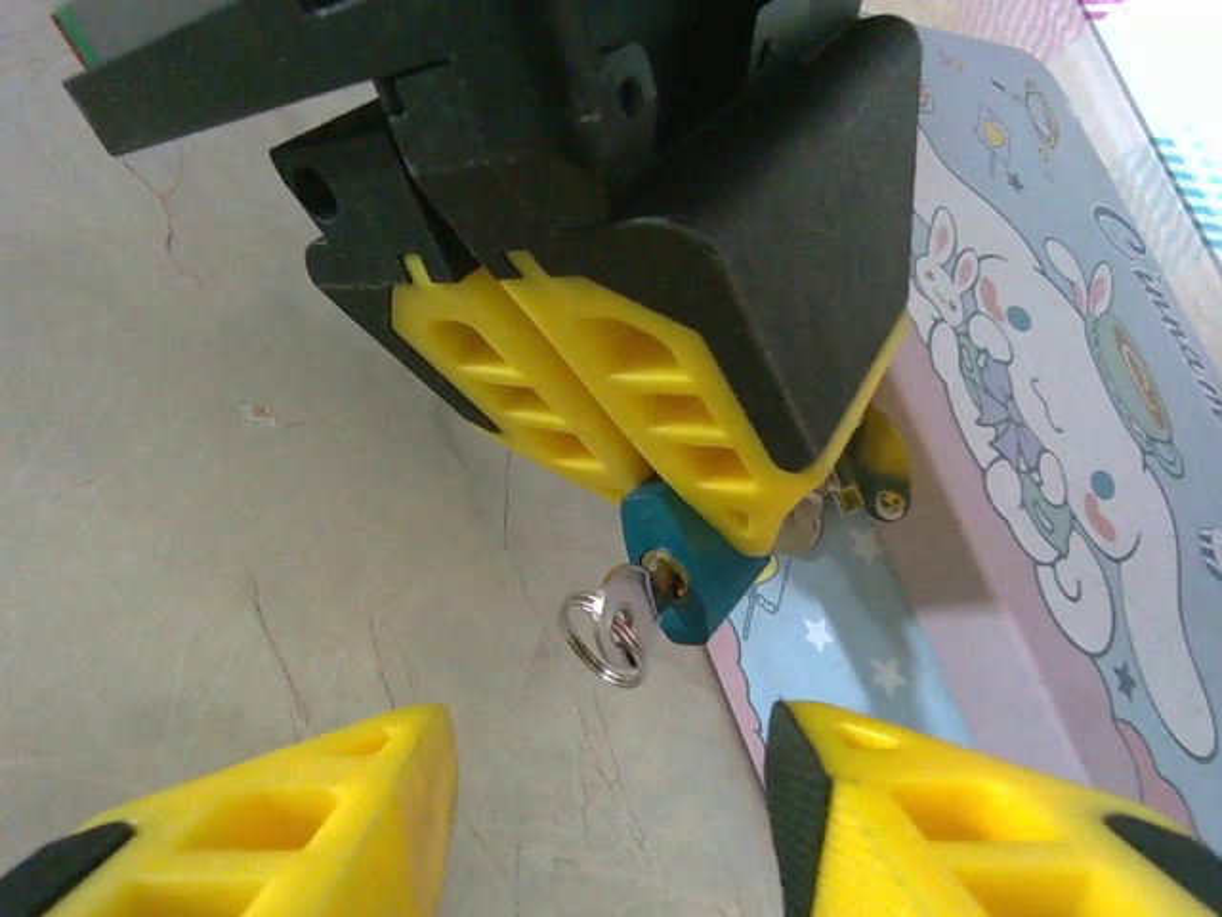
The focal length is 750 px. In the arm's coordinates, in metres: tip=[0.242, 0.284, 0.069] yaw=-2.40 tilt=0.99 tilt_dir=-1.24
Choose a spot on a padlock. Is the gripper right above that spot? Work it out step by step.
Padlock: at (684, 564)
Going straight down, the gripper lands at: (448, 762)
Error right in the image ≈ 0.007 m
Error up in the image ≈ 0.022 m
Image right, in the arm's axes = (cos(yaw), sin(yaw)) = (cos(-2.40), sin(-2.40)) = (-0.737, -0.675)
Image up, in the arm's axes = (-sin(yaw), cos(yaw)) = (0.675, -0.737)
Move = error right × image right + error up × image up = 0.007 × (-0.737, -0.675) + 0.022 × (0.675, -0.737) = (0.010, -0.021) m
Target = tip + move = (0.242, 0.284) + (0.010, -0.021) = (0.252, 0.263) m
Distance to move = √(0.010² + (-0.021)²) = 0.023 m
Lined up (within 0.02 m)? 0.023 ≥ 0.02, so no
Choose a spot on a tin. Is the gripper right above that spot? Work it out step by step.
Tin: at (1070, 383)
Going straight down, the gripper lands at: (448, 762)
Error right in the image ≈ 0.097 m
Error up in the image ≈ 0.069 m
Image right, in the arm's axes = (cos(yaw), sin(yaw)) = (cos(-2.40), sin(-2.40)) = (-0.737, -0.675)
Image up, in the arm's axes = (-sin(yaw), cos(yaw)) = (0.675, -0.737)
Move = error right × image right + error up × image up = 0.097 × (-0.737, -0.675) + 0.069 × (0.675, -0.737) = (-0.025, -0.116) m
Target = tip + move = (0.242, 0.284) + (-0.025, -0.116) = (0.217, 0.168) m
Distance to move = √((-0.025)² + (-0.116)²) = 0.119 m
Lined up (within 0.02 m)? 0.119 ≥ 0.02, so no
